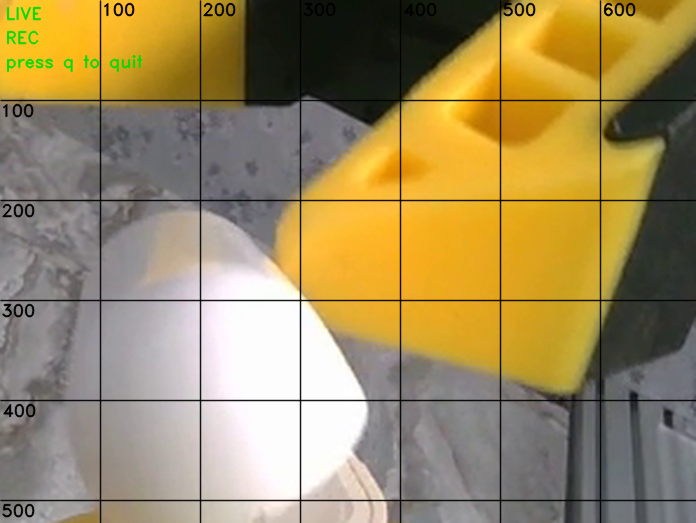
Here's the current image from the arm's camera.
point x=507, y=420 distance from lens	0.660 m
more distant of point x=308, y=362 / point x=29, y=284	point x=29, y=284
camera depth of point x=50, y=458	0.457 m
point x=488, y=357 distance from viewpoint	0.109 m
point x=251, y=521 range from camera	0.062 m
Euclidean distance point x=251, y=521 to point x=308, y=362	0.012 m
